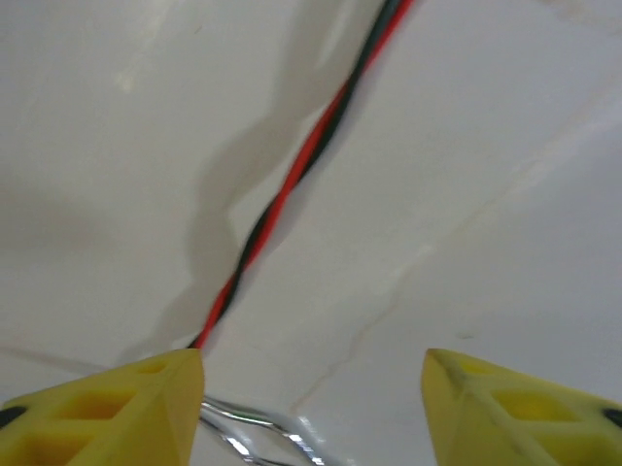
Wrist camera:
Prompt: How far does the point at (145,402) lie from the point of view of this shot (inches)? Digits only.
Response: 2.6

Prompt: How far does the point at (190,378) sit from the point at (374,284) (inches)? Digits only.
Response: 2.7

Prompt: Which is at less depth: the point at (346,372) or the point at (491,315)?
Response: point at (491,315)

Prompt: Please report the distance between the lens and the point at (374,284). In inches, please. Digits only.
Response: 5.2

